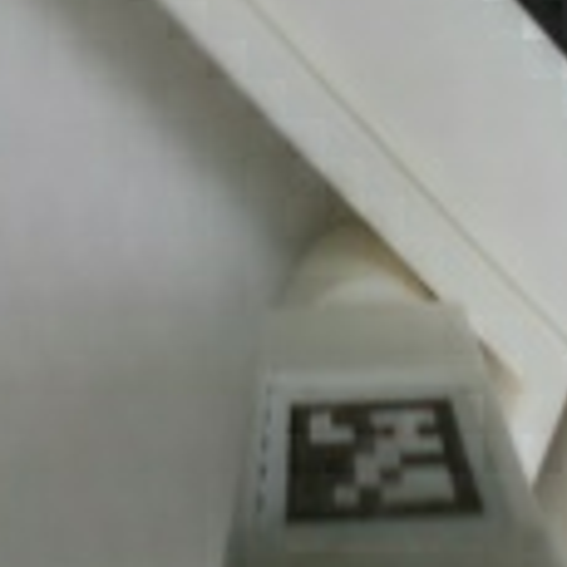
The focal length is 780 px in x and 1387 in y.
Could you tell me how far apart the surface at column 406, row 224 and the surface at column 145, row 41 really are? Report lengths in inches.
The distance is about 2.1 inches.

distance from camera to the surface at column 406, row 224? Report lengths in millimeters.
It's roughly 116 millimeters from the lens.

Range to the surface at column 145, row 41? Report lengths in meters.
Maybe 0.140 meters.

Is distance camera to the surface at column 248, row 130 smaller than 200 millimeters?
yes

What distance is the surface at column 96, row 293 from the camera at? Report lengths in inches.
Around 5.8 inches.

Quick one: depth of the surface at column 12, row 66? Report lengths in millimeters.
About 141 millimeters.

